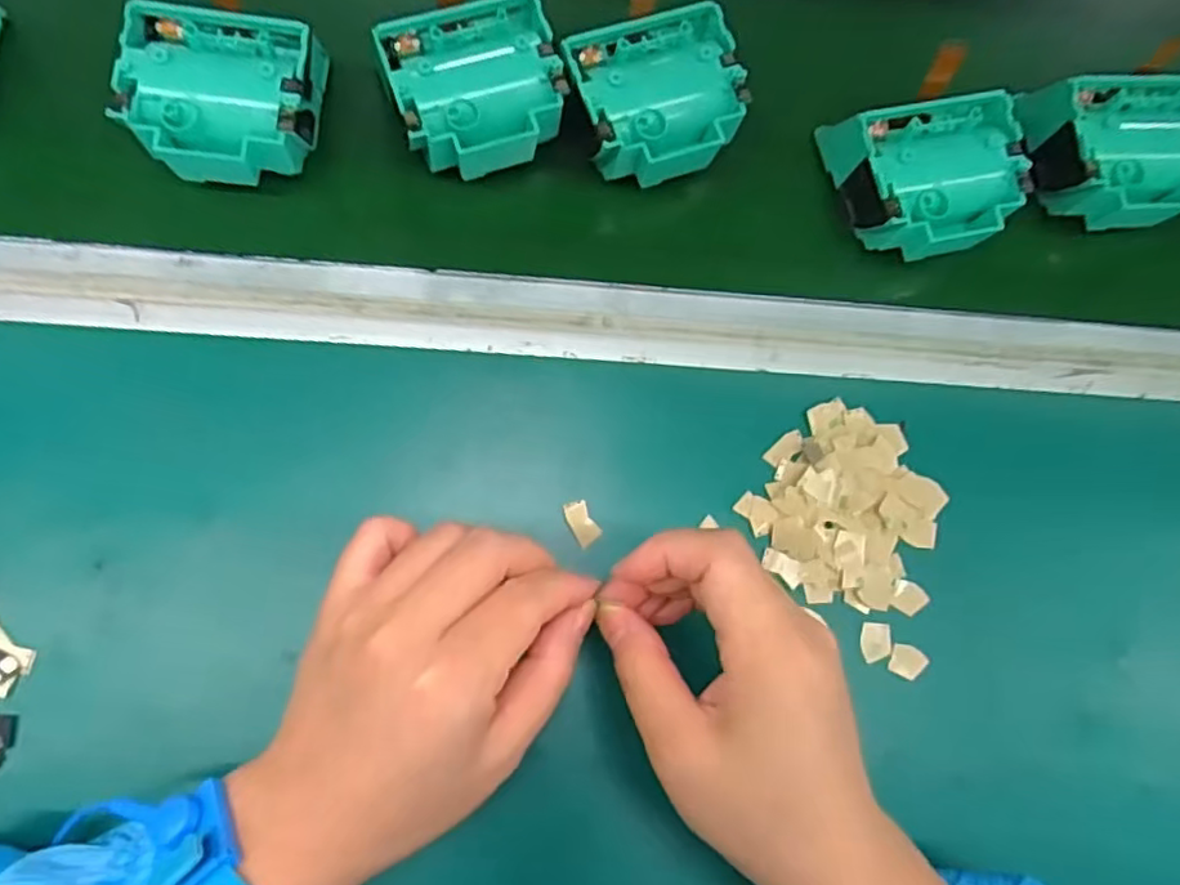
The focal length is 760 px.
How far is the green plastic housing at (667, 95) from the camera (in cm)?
34.9
